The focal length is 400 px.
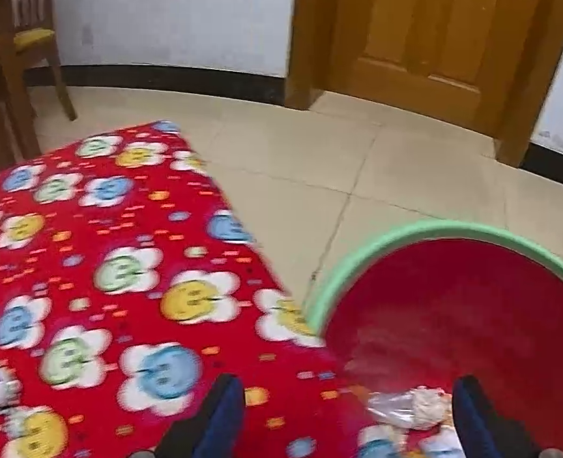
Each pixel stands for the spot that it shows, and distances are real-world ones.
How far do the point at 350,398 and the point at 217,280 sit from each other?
0.09 metres

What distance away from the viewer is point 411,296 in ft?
1.01

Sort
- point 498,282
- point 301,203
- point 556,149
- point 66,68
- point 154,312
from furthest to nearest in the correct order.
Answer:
point 66,68 > point 556,149 > point 301,203 > point 498,282 > point 154,312

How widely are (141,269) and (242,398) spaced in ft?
0.42

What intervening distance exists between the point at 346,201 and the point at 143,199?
952 mm

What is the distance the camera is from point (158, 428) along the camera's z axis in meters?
0.15

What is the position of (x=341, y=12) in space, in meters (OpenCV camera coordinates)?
(0.211, -0.911, 1.497)

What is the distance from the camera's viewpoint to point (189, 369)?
0.560 feet

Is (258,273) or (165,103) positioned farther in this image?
(165,103)

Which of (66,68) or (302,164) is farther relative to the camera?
(66,68)

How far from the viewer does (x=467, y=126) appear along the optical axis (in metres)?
1.57

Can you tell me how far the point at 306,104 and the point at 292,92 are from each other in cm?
7.8

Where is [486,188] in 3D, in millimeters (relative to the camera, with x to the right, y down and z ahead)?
(697, -154, 1253)

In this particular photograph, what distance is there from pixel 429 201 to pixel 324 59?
32.13 inches

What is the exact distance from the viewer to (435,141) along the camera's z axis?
1.46 metres

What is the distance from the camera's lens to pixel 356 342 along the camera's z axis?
1.019 ft

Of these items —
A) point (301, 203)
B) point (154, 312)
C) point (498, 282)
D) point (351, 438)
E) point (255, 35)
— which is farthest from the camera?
point (255, 35)

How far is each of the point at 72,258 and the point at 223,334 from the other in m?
0.12

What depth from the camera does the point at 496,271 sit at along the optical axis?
284 mm

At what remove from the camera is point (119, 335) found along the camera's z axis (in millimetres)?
185

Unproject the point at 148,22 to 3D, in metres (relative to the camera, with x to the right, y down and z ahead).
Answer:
(-0.633, -0.938, 1.587)

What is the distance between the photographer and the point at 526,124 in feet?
4.13

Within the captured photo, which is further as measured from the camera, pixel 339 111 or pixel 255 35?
pixel 339 111
